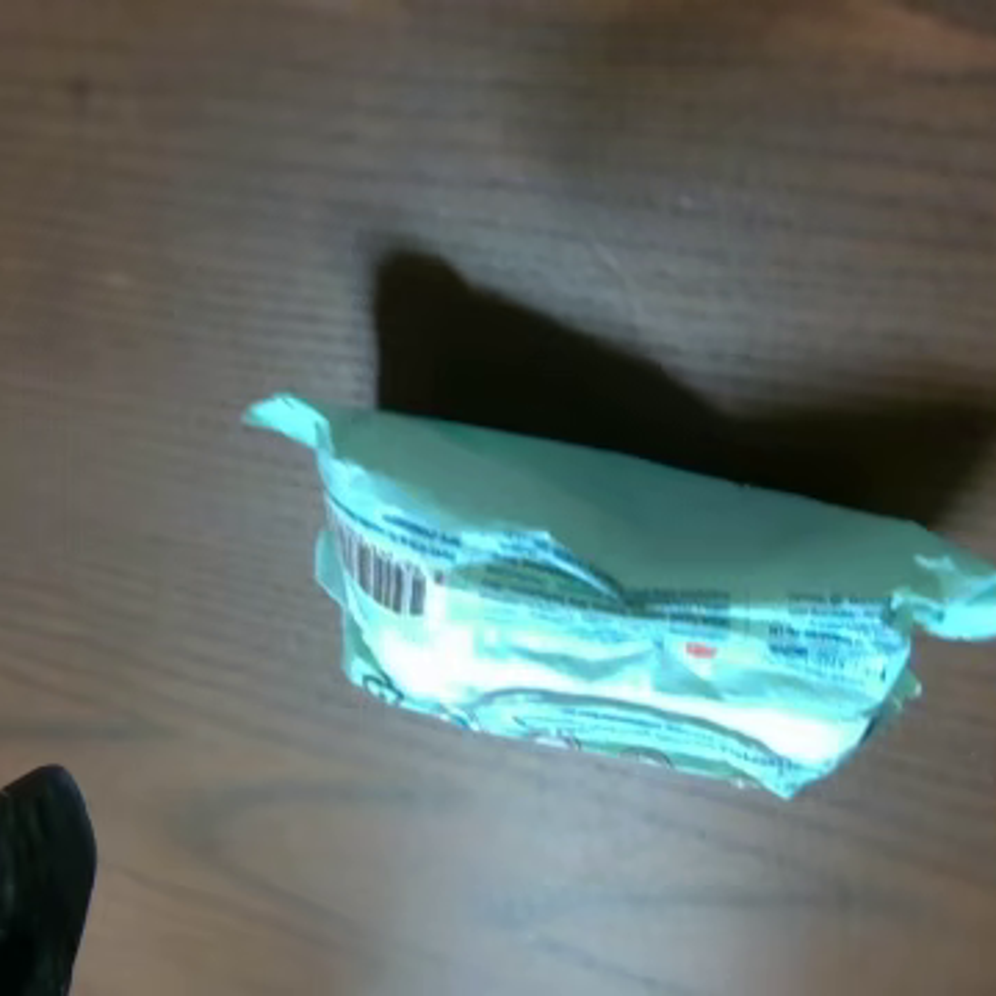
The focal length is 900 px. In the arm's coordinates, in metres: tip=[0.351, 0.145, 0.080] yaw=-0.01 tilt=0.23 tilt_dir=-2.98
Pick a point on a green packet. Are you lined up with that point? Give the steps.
Green packet: pixel (623, 607)
Where the gripper would land: (602, 553)
Gap right in the picture ≈ 0.004 m
Gap up in the picture ≈ -0.007 m
Picture right, in the arm's axes = (cos(yaw), sin(yaw)) = (cos(-0.01), sin(-0.01)) = (1.000, -0.010)
Picture up, in the arm's axes = (-sin(yaw), cos(yaw)) = (0.010, 1.000)
Move = gap right × picture right + gap up × picture up = 0.004 × (1.000, -0.010) + (-0.007) × (0.010, 1.000) = (0.004, -0.007) m
Goal = tip + move = (0.351, 0.145) + (0.004, -0.007) = (0.355, 0.138) m
Distance to move = √(0.004² + (-0.007)²) = 0.008 m
Lined up (within 0.02 m)? 0.008 < 0.02, so yes
